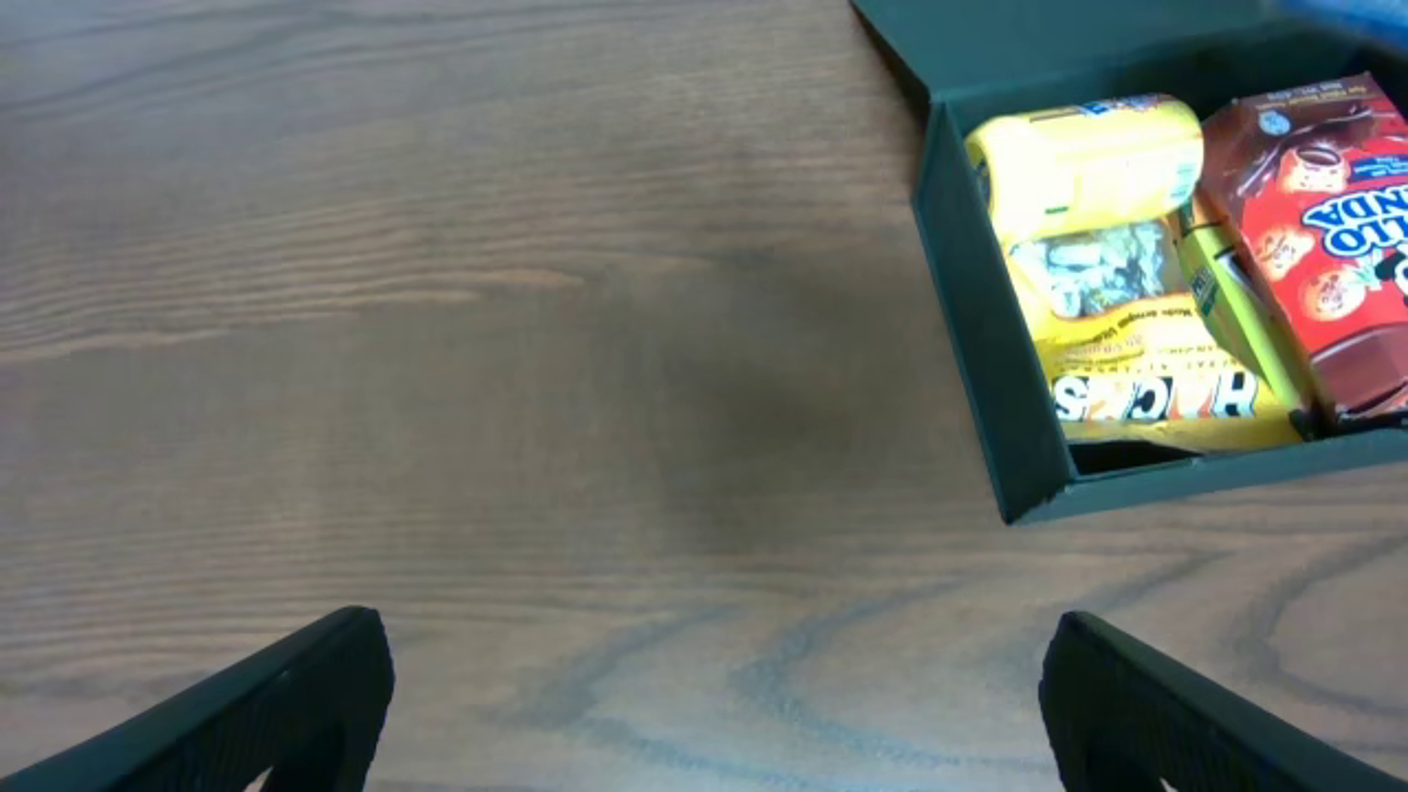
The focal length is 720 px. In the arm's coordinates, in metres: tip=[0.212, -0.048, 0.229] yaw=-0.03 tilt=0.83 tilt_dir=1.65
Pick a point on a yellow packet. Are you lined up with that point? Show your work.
Yellow packet: pixel (1147, 381)
Spot straight below the gripper: (766, 667)
Gap right in the picture ≈ 0.166 m
Gap up in the picture ≈ 0.114 m
Picture right, in the arm's axes = (cos(yaw), sin(yaw)) = (cos(-0.03), sin(-0.03)) = (1.000, -0.030)
Picture up, in the arm's axes = (-sin(yaw), cos(yaw)) = (0.030, 1.000)
Move = gap right * picture right + gap up * picture up = 0.166 * (1.000, -0.030) + 0.114 * (0.030, 1.000) = (0.169, 0.109) m
Target = tip + move = (0.212, -0.048) + (0.169, 0.109) = (0.381, 0.061) m
Length of the move = sqrt(0.169^2 + 0.109^2) = 0.201 m
Lined up (within 0.02 m)? 0.201 >= 0.02, so no
